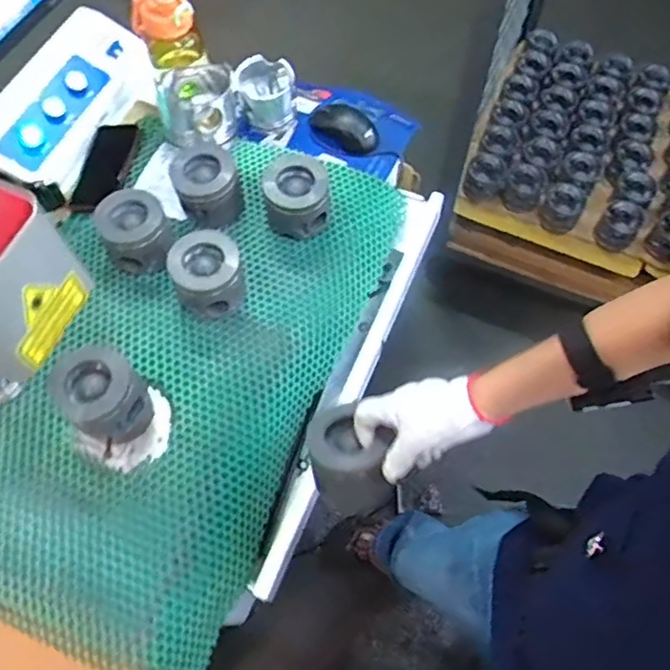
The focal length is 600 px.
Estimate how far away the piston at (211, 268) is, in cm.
77.7
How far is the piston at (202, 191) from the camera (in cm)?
83.7
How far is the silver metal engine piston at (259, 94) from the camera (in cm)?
96.4
